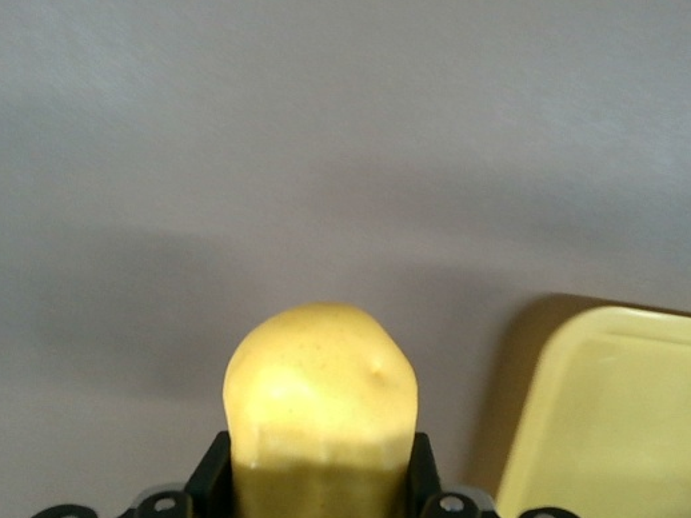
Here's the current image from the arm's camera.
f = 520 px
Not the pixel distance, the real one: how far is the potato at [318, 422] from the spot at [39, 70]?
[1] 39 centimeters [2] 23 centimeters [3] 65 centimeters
2
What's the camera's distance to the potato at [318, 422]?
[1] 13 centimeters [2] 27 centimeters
1
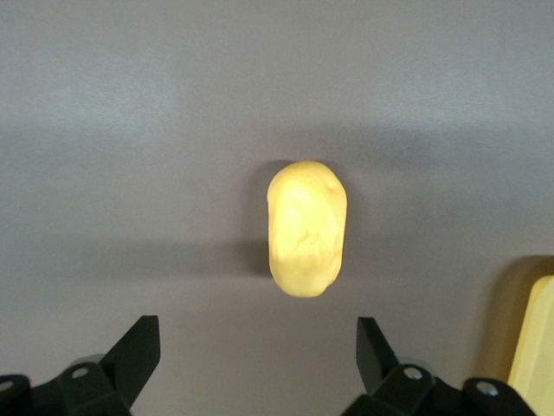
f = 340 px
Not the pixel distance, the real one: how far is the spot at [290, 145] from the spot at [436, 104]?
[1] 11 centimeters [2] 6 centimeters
1
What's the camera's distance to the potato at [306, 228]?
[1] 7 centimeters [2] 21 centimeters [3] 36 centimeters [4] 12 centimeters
2
